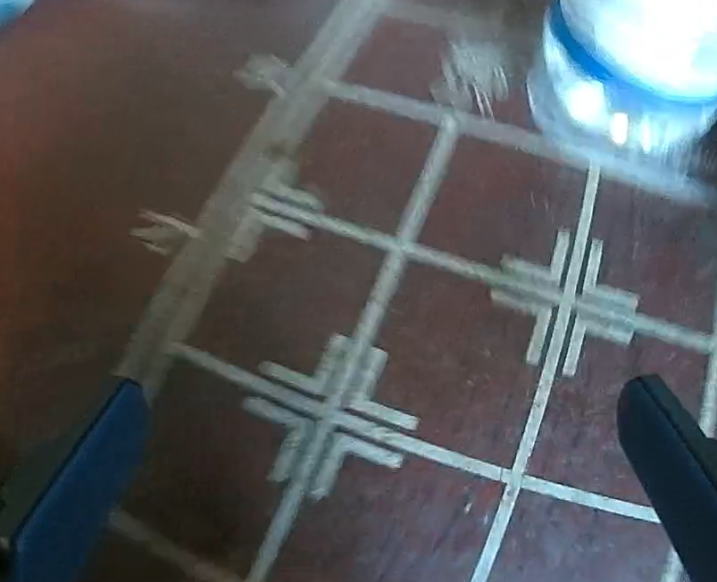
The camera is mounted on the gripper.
which farther pixel (590, 382) vs pixel (287, 208): Pixel (287, 208)
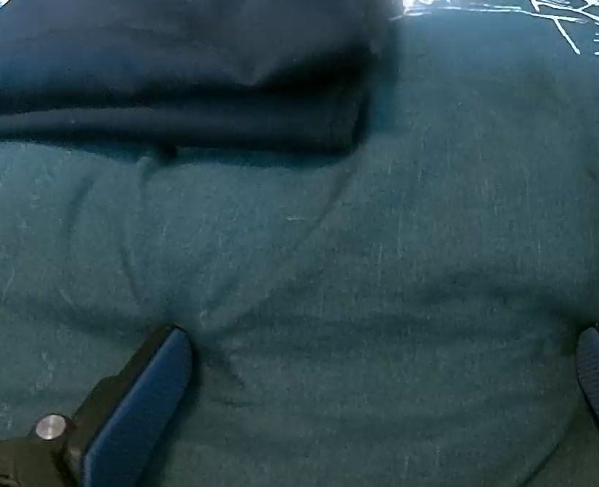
which farther pixel (305, 236) vs pixel (584, 442): Pixel (305, 236)
